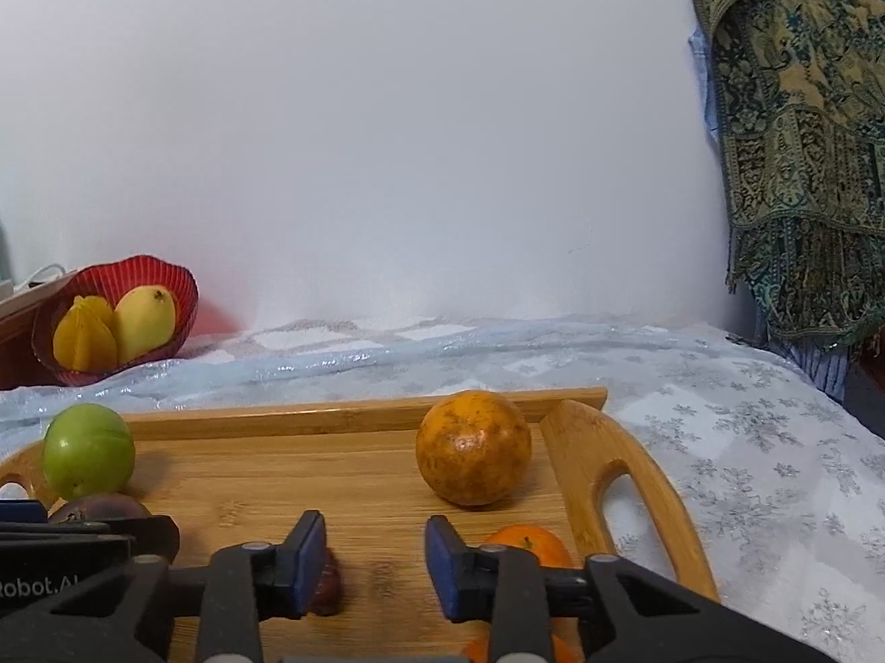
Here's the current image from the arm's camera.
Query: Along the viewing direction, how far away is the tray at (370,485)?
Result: ~257 millimeters
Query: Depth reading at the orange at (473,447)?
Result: ~209 millimeters
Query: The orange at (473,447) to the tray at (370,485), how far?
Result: ~69 millimeters
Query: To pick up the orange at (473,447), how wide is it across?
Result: ~52 millimeters
